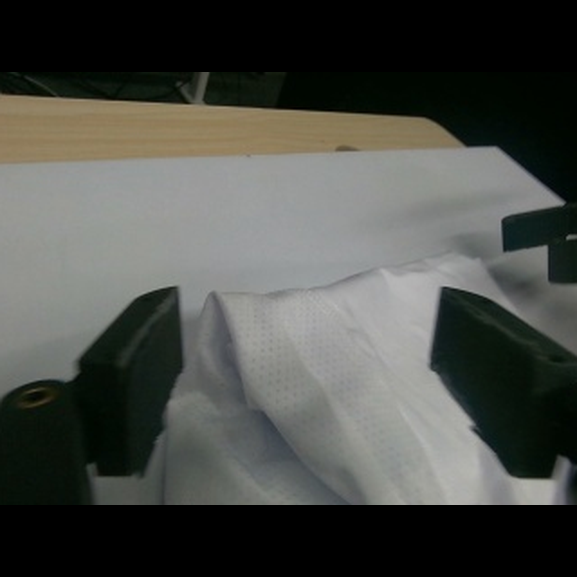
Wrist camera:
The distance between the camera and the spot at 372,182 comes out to 31.2 cm.
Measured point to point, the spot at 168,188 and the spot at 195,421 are 13.3 cm apart.
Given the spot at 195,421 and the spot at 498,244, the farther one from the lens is the spot at 498,244.
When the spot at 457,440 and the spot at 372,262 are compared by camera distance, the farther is the spot at 372,262.
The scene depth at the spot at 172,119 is 30.3 cm.
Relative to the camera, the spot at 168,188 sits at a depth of 21.3 cm.
